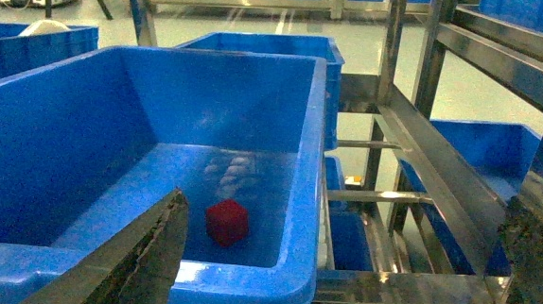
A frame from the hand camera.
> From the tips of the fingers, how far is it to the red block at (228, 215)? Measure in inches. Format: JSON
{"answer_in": 13.7}
